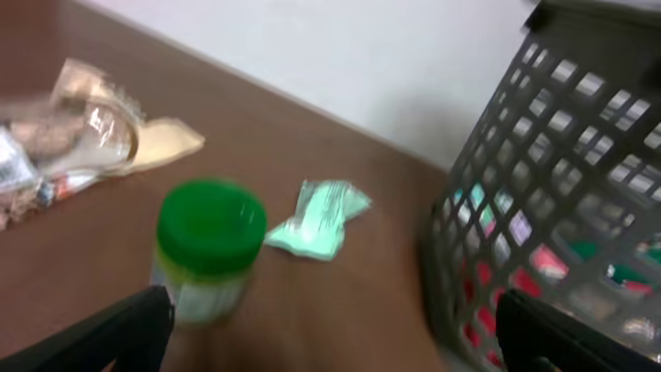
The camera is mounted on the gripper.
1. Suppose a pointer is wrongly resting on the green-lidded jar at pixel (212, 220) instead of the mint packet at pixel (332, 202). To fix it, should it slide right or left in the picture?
right
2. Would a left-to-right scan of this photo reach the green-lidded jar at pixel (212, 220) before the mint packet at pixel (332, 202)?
yes
